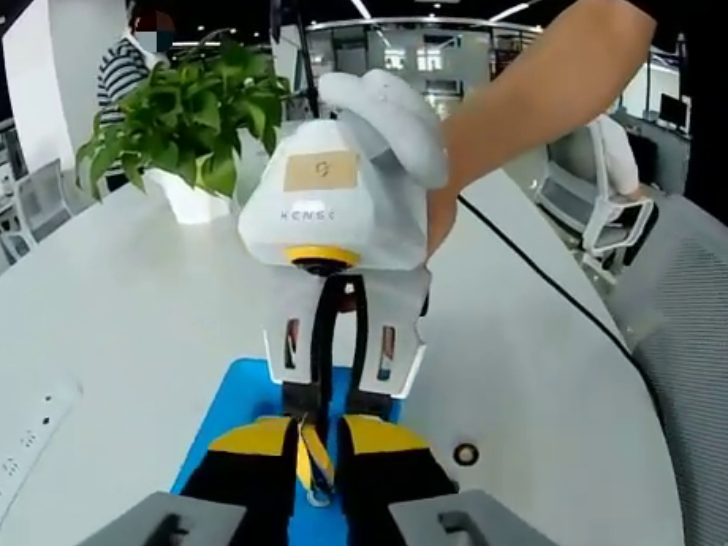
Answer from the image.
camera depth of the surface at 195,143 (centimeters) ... 44
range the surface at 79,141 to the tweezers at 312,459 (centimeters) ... 316
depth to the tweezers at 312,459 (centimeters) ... 16
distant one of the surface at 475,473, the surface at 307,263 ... surface at 475,473
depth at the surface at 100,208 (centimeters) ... 75
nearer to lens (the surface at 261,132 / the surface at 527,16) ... surface at 261,132
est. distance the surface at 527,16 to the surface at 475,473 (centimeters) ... 687
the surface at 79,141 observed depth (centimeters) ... 189
